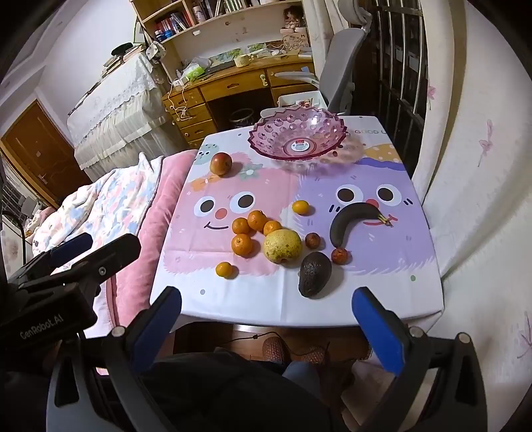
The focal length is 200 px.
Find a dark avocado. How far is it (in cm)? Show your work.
Location: (315, 272)
Opposite edges: (312, 295), (317, 251)
Span in the image = √((317 − 312)² + (295 − 251)²) = 44 px
Actual span ≈ 7.9 cm
Depth = focal length × actual span / span in the image = 200 × 7.9 / 44 = 35.9 cm
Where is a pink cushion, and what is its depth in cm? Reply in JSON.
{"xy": [132, 293], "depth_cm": 61.7}
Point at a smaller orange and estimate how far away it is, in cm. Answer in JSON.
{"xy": [272, 225], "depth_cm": 41.6}
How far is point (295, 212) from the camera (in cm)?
44.9
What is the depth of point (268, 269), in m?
0.409
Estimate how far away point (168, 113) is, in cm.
139.2
